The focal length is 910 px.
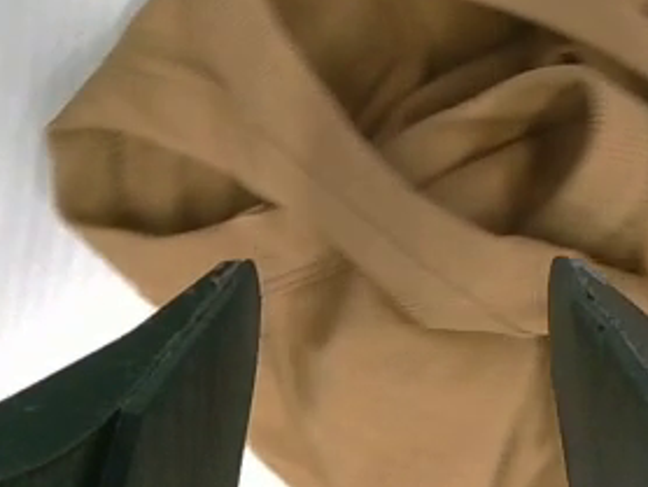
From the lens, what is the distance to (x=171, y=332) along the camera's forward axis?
0.113 meters

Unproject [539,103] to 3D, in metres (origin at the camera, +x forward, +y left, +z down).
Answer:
(0.241, -0.058, -0.038)

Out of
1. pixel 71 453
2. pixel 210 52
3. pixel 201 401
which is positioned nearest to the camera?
pixel 71 453

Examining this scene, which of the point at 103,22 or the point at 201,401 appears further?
the point at 103,22

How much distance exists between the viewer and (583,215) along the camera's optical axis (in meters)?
0.227

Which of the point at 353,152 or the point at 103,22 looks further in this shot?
the point at 103,22

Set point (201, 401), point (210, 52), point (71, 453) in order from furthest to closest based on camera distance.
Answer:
point (210, 52) → point (201, 401) → point (71, 453)

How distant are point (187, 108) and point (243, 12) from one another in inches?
1.29

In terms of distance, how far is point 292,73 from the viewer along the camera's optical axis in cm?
24.4

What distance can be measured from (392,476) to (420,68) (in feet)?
0.401

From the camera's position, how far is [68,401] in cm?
9.2

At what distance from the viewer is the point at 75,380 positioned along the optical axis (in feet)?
0.324

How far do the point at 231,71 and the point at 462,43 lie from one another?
0.071 m

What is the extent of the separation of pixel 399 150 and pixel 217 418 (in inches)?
5.90

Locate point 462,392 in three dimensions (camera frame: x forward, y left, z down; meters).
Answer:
(0.255, -0.039, 0.041)

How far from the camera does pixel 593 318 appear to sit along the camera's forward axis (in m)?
0.115

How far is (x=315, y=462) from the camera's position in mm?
279

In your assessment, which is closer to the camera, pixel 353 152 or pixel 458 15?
pixel 353 152

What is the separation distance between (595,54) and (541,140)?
35mm

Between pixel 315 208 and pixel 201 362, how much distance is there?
13.8 cm

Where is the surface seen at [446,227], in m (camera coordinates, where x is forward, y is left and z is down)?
(0.230, -0.031, -0.004)

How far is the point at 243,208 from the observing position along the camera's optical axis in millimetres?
273

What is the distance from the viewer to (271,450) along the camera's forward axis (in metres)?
0.283
